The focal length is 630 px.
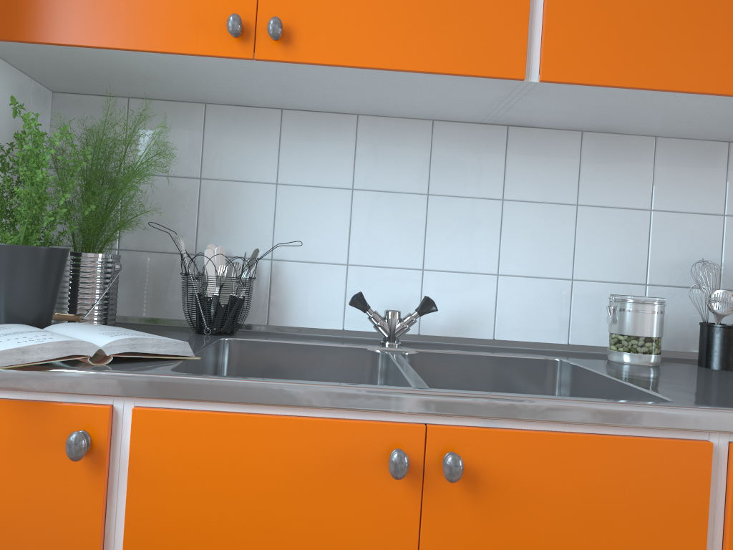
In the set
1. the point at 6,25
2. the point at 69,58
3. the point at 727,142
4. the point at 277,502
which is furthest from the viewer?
the point at 727,142

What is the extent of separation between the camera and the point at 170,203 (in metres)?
1.55

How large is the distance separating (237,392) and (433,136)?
0.92m

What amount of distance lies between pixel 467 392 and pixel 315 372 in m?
0.54

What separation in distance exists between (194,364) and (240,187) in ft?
1.89

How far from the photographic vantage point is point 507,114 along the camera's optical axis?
4.83 feet

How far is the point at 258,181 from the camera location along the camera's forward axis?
1555 mm

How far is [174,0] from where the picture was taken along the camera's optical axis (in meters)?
1.19

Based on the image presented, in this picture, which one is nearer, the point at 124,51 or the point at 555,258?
the point at 124,51

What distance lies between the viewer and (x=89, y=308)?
1338 mm

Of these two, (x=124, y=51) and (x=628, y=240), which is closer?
(x=124, y=51)

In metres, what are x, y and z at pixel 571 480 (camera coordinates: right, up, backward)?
(0.32, -0.30, -0.90)

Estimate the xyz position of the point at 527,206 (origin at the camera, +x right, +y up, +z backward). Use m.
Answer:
(0.45, 0.15, -1.57)

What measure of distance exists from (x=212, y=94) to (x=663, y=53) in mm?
953

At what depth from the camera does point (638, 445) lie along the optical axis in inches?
35.4

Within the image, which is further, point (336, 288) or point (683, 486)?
point (336, 288)

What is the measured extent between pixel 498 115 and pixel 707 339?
685 millimetres

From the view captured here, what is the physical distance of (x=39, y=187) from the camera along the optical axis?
1.10 meters

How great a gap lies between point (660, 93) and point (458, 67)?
1.33 ft

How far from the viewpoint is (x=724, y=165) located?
1.59 m

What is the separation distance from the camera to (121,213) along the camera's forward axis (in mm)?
1425

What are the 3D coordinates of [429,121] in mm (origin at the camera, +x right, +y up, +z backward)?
(203, 362, -1567)

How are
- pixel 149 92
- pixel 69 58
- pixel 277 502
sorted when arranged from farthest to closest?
pixel 149 92
pixel 69 58
pixel 277 502
